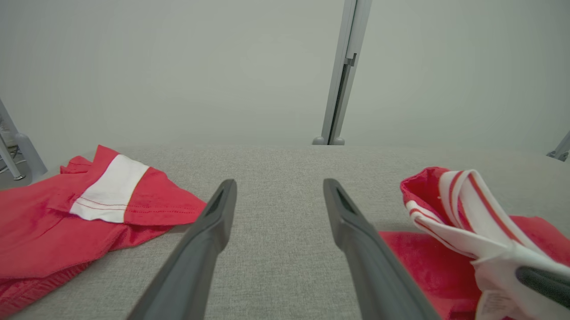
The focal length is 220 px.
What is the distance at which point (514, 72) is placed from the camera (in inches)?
27.11

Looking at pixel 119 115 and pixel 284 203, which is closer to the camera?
pixel 284 203

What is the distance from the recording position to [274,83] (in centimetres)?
64.3

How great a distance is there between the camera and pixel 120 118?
64.3 cm

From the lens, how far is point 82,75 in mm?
568

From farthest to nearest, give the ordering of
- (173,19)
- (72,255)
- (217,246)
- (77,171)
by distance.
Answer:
(173,19) → (77,171) → (72,255) → (217,246)

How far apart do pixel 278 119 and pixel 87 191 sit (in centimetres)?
56.8

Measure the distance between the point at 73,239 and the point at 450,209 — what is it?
292 millimetres

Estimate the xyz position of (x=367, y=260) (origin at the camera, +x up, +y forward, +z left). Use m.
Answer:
(-0.027, 0.066, -0.025)

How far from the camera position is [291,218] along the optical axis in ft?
0.78

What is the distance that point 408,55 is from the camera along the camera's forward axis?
2.087 feet

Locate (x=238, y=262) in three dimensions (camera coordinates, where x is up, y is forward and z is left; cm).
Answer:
(-8.1, 19.2, 4.1)

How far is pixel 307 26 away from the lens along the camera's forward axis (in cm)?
57.3

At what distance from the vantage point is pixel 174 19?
1.741 feet

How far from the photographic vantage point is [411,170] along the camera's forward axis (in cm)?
34.9

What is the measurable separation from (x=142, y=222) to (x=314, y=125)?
61.1 centimetres

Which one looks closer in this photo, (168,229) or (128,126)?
(168,229)

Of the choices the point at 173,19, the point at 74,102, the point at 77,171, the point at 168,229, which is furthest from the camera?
the point at 74,102

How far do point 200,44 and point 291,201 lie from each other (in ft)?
1.76

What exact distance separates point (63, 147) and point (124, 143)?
7.69 inches

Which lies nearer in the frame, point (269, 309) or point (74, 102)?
point (269, 309)

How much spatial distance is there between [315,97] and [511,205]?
525mm

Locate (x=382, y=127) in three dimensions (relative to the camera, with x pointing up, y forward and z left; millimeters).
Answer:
(152, 756, -338)
